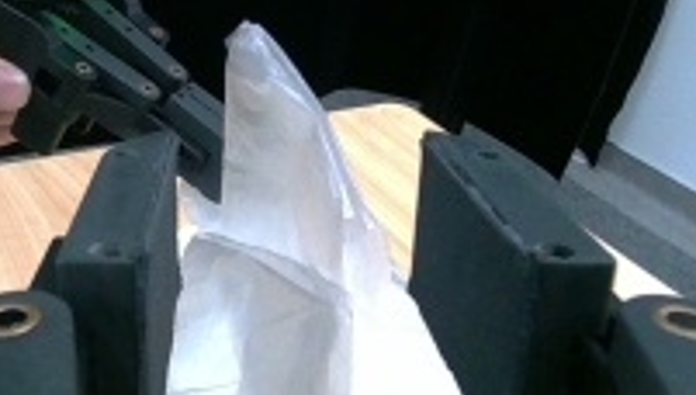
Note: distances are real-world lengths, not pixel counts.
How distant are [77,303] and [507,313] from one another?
42 millimetres

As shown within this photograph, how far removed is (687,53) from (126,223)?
1.988 meters

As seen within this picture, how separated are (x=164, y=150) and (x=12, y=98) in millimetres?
155

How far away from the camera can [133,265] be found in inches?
2.69

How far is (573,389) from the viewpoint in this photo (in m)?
0.079

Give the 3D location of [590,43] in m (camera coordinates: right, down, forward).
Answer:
(0.478, -0.312, 1.583)

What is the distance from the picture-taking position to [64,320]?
63 mm

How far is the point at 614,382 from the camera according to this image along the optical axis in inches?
2.82

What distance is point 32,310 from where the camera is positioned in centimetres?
6.4

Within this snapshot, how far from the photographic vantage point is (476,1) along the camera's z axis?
1.612 metres

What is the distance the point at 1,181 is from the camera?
0.564m

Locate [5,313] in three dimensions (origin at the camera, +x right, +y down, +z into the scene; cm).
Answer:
(-3.0, 1.0, 6.4)

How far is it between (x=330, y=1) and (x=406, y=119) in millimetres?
814

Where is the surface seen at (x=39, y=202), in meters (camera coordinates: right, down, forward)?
(-0.237, 0.005, 0.552)

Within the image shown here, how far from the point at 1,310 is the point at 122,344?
12 mm

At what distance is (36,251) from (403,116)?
411 mm

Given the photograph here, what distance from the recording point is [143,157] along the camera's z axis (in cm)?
9.4

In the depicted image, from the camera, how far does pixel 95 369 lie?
70mm
